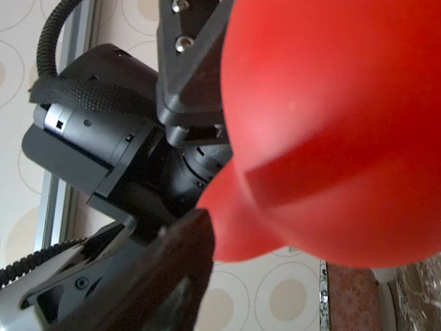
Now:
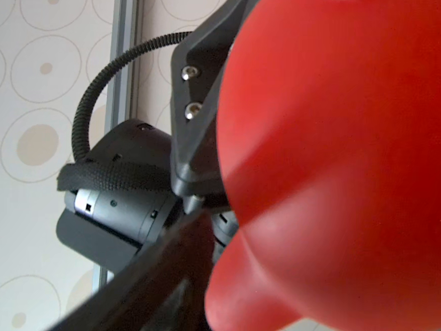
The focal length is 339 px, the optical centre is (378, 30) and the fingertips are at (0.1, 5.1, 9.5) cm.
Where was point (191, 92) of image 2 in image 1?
[182, 25]
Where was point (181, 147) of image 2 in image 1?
[170, 78]
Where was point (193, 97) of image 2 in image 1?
[184, 31]
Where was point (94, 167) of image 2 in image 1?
[72, 83]
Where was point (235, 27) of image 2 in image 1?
out of view
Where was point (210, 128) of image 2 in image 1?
[205, 63]
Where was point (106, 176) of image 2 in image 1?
[86, 94]
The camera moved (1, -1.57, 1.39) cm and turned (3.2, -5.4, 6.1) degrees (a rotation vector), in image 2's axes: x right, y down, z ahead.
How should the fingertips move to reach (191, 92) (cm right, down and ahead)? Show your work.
In image 1: (182, 25)
Lens distortion: small, but non-square pixels can throw off triangulation
Depth ≈ 14.2 cm
Right of the camera ≈ -7.9 cm
Down from the camera ≈ 2.4 cm
Offset = (right, down, depth) - fingertips = (-7.9, 2.4, 14.2) - (0.1, 5.1, 9.5) = (-8.0, -2.7, 4.7) cm
If I closed now, would that point be between the fingertips? no
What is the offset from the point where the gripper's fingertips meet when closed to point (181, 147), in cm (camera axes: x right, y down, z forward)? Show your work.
In image 1: (170, 78)
Lens distortion: small, but non-square pixels can throw off triangulation
Depth ≈ 12.9 cm
Right of the camera ≈ -7.5 cm
Down from the camera ≈ 4.2 cm
Offset = (right, down, depth) - fingertips = (-7.5, 4.2, 12.9) - (0.1, 5.1, 9.5) = (-7.6, -0.9, 3.4) cm
If I closed now, would that point be between the fingertips? no
